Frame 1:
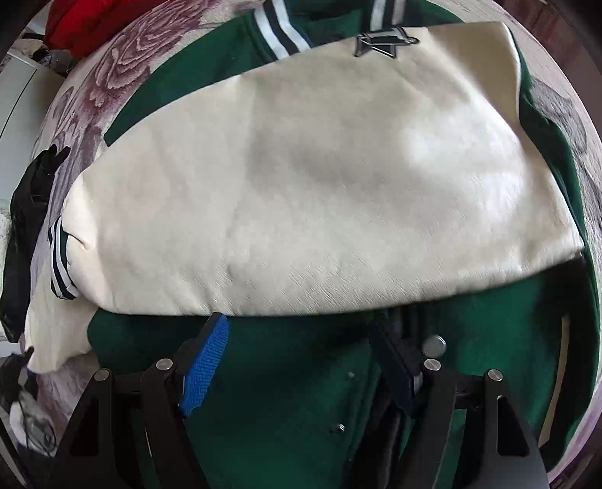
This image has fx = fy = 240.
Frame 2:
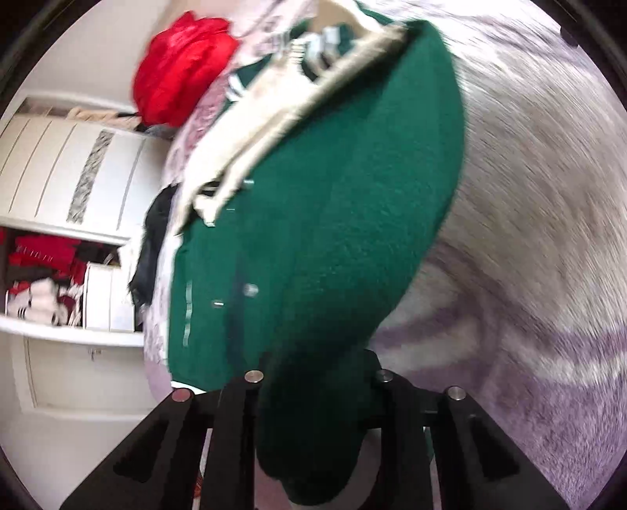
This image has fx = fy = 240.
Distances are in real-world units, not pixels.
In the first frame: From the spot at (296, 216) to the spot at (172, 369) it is 0.095 m.
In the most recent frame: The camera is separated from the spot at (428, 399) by 0.067 m.
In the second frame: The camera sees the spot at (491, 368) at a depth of 0.092 m.
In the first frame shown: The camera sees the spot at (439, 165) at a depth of 0.110 m.
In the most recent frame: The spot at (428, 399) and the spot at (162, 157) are 2.045 m apart.
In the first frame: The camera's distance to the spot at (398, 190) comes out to 0.114 m.
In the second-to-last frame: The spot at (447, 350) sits 0.103 m from the camera.
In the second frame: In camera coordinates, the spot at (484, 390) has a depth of 0.092 m.
